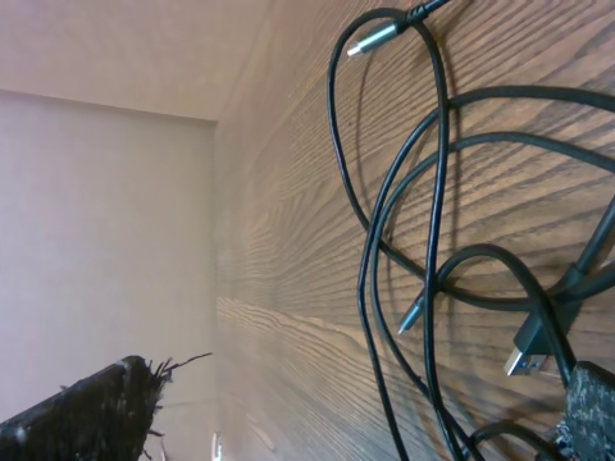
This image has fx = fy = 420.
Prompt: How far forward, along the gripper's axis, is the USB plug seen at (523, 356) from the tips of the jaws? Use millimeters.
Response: Approx. 51 millimeters

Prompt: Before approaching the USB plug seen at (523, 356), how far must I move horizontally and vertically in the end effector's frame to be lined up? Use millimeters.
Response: Right 59 millimeters, then down 38 millimeters

